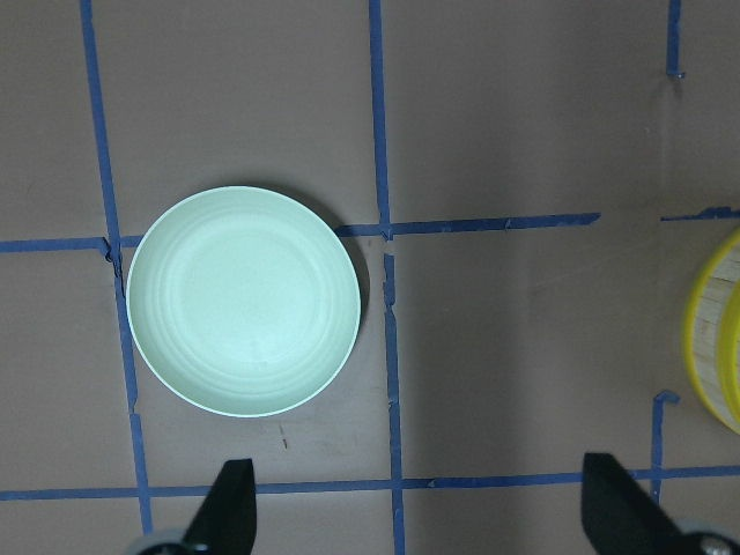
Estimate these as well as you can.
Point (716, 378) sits 43.8 centimeters from the camera.
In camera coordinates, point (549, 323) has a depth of 48.0 centimeters.
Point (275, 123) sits 45.8 centimeters from the camera.
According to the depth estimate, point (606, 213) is 46.5 centimeters from the camera.
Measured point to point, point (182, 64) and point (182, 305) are 20.7 centimeters apart.
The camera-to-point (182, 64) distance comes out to 45.2 centimeters.
